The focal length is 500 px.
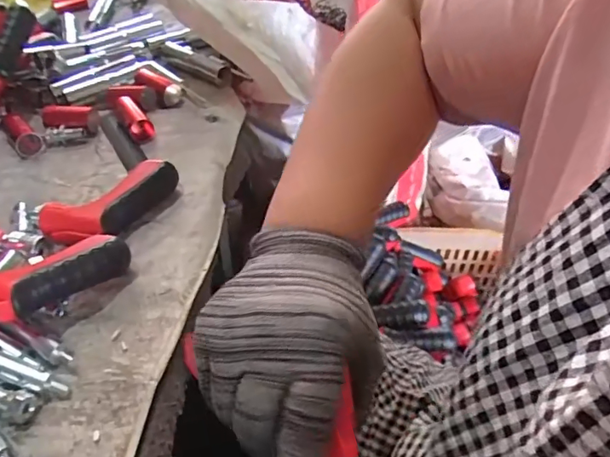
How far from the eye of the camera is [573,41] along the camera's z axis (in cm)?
23.6

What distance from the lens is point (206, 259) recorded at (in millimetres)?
447

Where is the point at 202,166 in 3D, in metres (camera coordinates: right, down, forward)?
(-0.113, -0.068, 0.541)

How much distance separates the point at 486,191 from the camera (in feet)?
3.120

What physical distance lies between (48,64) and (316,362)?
2.064 ft

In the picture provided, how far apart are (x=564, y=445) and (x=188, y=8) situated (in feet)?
1.785

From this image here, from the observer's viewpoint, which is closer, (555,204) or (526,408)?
(526,408)

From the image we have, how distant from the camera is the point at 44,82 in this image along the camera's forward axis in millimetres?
657

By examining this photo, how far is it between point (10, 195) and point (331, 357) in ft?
1.487

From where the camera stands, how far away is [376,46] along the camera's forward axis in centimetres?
35.2

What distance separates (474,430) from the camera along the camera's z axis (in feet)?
0.812

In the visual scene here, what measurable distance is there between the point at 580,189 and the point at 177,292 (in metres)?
0.302

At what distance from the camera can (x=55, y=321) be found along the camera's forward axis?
0.393 m

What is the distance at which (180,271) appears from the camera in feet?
1.419

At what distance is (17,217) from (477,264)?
0.801 m

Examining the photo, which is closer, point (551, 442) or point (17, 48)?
point (551, 442)

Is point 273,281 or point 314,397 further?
point 273,281

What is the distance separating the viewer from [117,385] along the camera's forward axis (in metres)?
0.354

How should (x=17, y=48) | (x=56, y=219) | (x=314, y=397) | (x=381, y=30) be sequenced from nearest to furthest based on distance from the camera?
(x=314, y=397) → (x=381, y=30) → (x=56, y=219) → (x=17, y=48)

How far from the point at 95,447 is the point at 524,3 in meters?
0.363

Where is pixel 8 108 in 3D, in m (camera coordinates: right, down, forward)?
(-0.382, -0.154, 0.610)

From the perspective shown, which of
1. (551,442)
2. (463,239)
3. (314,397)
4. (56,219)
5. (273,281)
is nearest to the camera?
(551,442)

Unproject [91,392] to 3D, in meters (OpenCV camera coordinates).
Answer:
(-0.156, 0.120, 0.352)
